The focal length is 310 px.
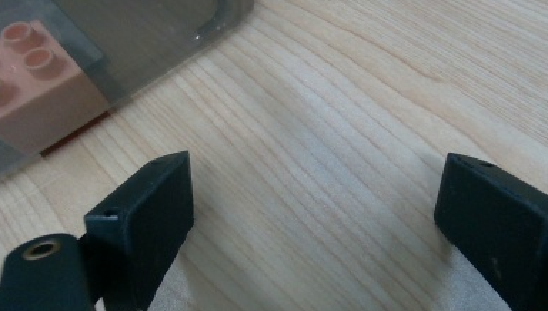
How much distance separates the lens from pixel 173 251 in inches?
3.09

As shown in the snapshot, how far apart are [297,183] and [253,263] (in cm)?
3.0

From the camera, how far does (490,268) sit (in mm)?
69

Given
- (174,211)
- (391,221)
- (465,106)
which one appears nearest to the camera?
(174,211)

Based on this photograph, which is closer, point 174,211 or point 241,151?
point 174,211

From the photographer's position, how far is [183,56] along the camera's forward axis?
135 millimetres

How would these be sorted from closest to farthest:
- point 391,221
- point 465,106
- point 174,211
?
1. point 174,211
2. point 391,221
3. point 465,106

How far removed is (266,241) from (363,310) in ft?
0.11

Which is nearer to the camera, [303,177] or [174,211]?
[174,211]

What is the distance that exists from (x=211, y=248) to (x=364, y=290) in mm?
48

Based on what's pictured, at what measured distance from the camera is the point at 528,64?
0.13m

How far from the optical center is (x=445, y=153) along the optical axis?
110mm

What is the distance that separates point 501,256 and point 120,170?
0.11m

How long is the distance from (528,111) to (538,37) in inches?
1.79

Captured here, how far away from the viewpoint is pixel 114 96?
0.12 meters

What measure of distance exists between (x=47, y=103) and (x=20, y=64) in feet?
0.05

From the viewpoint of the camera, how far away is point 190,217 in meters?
0.10

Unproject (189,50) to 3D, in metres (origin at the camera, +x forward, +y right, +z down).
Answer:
(0.136, -0.037, -0.046)

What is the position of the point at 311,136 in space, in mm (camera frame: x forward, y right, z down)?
(115, 14, -7)

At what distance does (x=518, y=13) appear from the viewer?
143mm

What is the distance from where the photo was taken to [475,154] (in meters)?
0.11

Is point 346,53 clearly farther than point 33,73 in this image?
Yes

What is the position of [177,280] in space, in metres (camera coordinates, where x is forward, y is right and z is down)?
(0.093, -0.029, 0.037)
